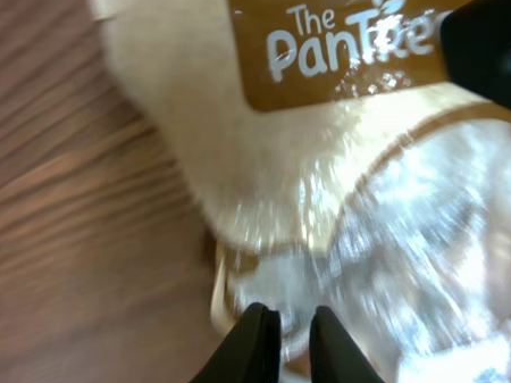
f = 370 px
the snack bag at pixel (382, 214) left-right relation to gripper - Right.
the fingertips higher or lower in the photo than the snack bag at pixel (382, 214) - Lower.
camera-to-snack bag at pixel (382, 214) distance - 14 cm.
